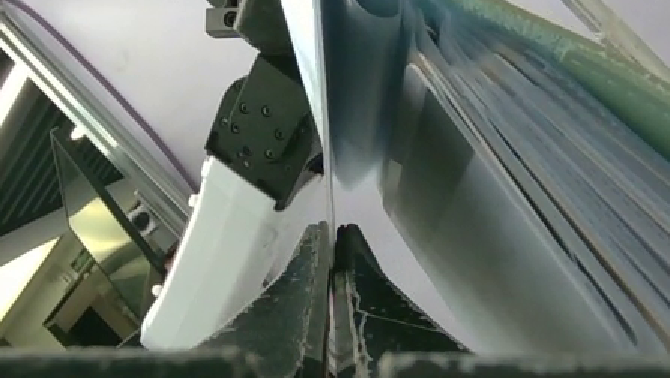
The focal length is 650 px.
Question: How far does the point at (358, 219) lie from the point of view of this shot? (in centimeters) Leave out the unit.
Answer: 74.7

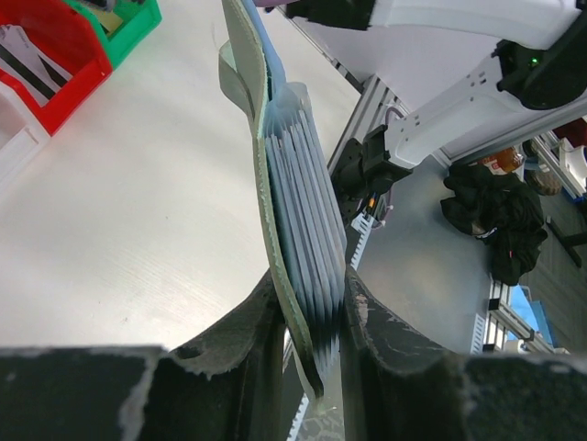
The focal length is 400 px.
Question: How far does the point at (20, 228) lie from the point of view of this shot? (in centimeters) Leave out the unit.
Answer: 43.2

